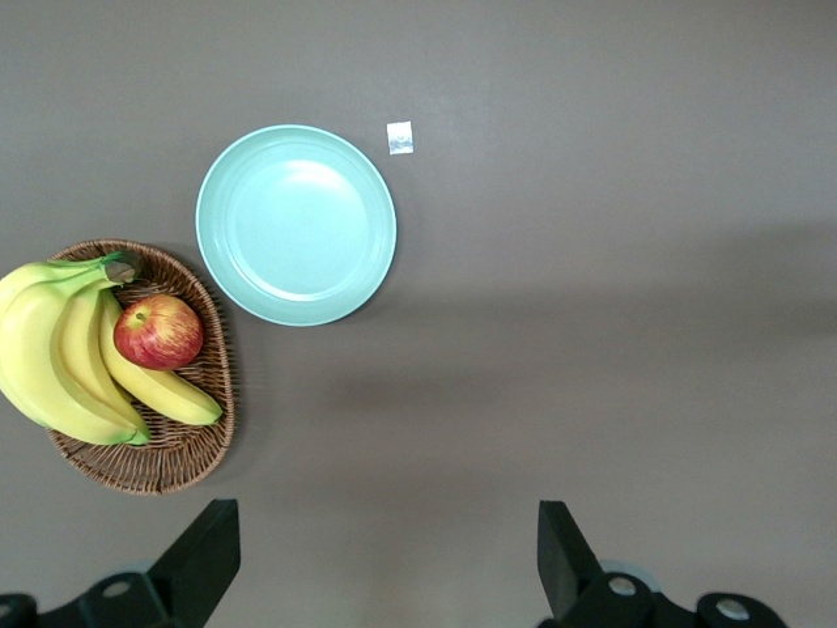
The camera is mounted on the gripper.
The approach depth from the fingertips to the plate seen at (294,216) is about 367 mm.
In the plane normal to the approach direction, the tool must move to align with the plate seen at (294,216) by 121 mm left and 136 mm up.
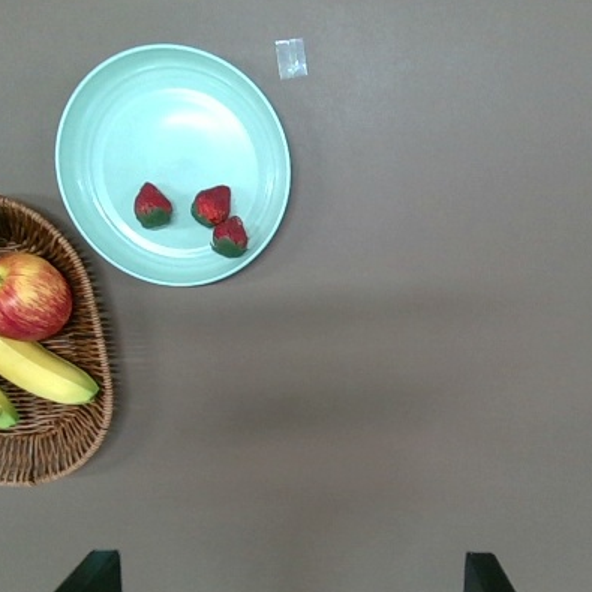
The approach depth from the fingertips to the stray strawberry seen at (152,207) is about 339 mm.
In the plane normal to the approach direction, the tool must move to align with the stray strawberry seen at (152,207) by 142 mm left and 149 mm up.
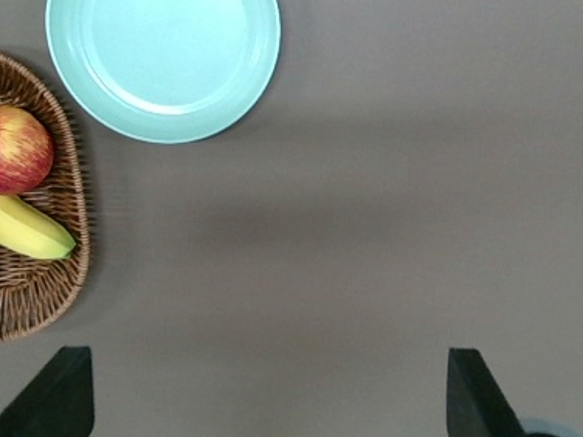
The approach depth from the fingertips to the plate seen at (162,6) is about 373 mm.
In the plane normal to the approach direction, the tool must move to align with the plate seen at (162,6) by 120 mm left and 141 mm up.
